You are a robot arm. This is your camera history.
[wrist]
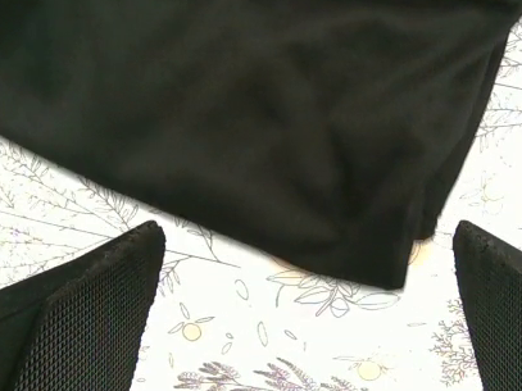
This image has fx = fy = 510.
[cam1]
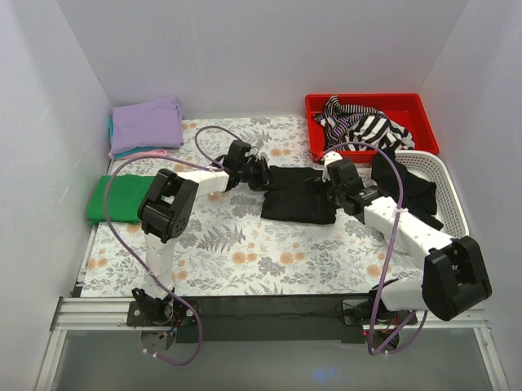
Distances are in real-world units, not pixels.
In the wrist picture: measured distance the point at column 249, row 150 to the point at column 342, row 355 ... 11.0 cm
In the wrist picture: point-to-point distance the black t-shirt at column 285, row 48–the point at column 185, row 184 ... 7.8 cm
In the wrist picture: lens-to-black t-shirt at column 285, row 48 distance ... 22.2 cm
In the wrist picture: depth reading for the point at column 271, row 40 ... 22.3 cm
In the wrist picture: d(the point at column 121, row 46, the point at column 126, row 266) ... 13.6 cm
